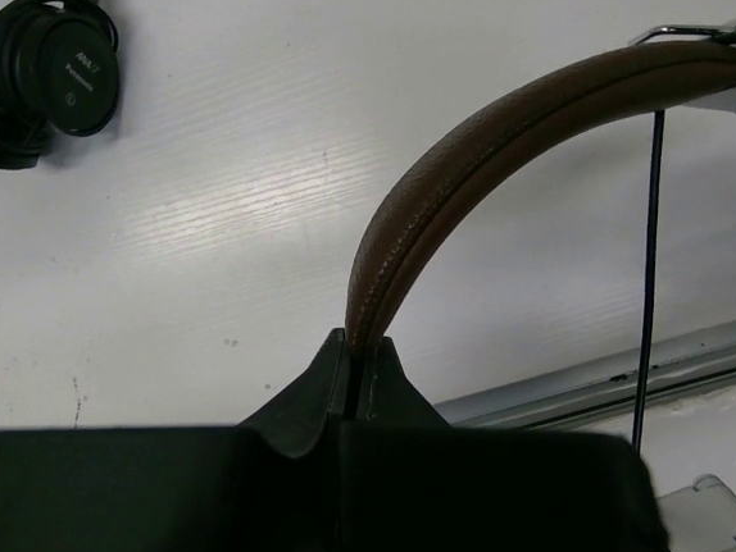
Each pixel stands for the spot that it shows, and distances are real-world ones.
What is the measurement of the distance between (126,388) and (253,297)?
0.115m

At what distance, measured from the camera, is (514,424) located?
0.355 m

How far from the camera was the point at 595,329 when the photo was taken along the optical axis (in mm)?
343

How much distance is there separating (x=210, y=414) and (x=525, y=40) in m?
0.328

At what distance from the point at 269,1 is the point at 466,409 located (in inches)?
11.77

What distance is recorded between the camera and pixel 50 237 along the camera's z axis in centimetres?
34.4

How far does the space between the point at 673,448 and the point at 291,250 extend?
0.996 ft

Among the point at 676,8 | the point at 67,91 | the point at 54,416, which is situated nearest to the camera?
the point at 67,91

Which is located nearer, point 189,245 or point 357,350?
point 357,350

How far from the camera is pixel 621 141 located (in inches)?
12.68

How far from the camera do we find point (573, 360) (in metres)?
0.347

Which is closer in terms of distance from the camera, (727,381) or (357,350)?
(357,350)

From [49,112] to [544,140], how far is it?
28.0cm

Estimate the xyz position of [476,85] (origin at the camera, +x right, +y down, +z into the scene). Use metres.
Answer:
(0.069, -0.122, 0.320)

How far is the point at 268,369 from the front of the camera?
0.354 metres

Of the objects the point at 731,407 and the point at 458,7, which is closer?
the point at 458,7

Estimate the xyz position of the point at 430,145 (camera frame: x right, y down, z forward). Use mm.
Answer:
(40, -85, 327)

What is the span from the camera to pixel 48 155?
1.103 ft

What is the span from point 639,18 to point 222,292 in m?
0.322

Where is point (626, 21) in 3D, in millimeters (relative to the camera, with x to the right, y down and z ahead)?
(162, -160, 311)

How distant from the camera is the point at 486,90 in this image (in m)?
0.320

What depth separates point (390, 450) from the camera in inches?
1.30

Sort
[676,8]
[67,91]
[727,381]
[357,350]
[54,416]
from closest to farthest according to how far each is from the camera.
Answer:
[357,350], [67,91], [676,8], [727,381], [54,416]
